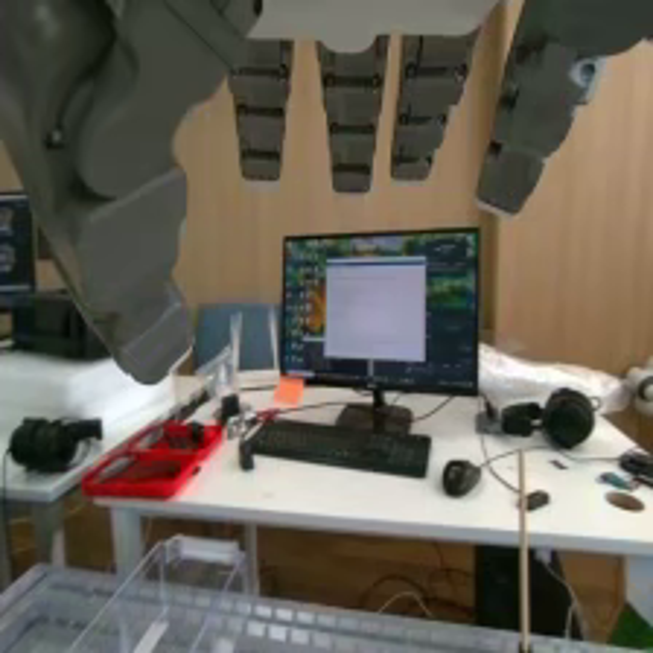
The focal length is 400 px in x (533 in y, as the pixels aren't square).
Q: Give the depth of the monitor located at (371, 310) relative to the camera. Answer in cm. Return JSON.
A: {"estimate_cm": 108}
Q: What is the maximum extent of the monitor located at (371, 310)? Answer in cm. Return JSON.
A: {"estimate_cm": 52}
